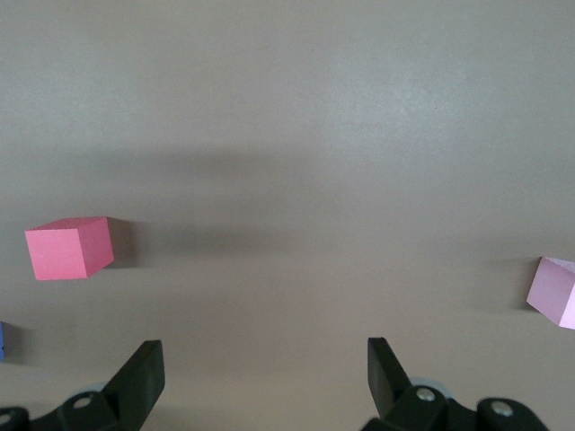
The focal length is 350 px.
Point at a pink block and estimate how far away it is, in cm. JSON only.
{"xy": [555, 292], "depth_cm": 39.1}
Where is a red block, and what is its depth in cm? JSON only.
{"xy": [71, 248], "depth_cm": 38.1}
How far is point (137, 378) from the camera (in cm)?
12.3
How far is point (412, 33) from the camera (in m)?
0.369
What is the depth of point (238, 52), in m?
0.381
